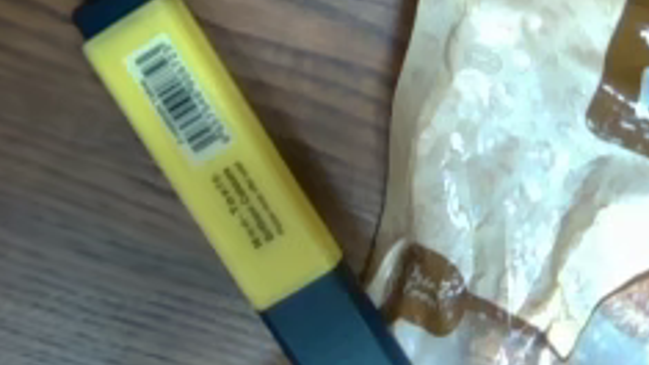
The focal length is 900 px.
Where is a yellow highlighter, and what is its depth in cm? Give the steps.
Pixel: (147, 45)
Edge pixels: (197, 221), (283, 166)
Apparent size = √((283 − 197)² + (221 − 166)²) = 102 px
True size ≈ 2.4 cm
Depth = focal length × true size ÷ apparent size = 900 × 2.4 ÷ 102 = 21.2 cm
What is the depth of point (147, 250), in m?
0.229
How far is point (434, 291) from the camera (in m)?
0.213
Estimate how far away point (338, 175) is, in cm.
22.6
